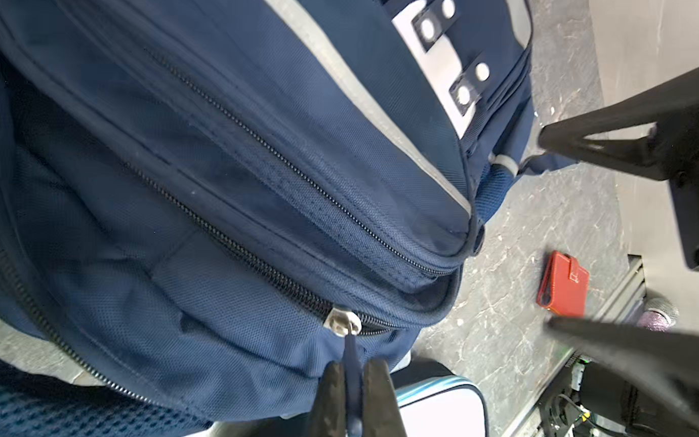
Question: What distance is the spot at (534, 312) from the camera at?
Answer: around 45.9 centimeters

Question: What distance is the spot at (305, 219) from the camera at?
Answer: around 14.1 centimeters

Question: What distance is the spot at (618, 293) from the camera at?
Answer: around 60.9 centimeters

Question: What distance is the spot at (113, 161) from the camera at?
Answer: around 13.0 centimeters

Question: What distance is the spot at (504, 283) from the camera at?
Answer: around 42.2 centimeters

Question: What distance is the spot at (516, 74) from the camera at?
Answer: around 32.5 centimeters

